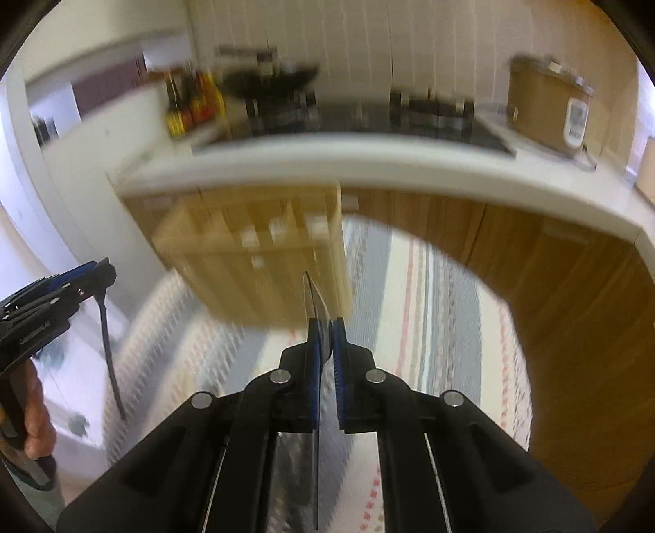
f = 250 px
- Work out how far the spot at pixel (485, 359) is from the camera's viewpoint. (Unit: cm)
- 22.9cm
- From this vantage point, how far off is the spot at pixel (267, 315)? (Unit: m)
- 0.277m
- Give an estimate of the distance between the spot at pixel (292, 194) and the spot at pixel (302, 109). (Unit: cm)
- 51.0cm
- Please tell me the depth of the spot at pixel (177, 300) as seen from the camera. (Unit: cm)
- 35.6cm
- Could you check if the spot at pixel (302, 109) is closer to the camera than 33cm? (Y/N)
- N
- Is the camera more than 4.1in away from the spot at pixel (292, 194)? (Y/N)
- Y
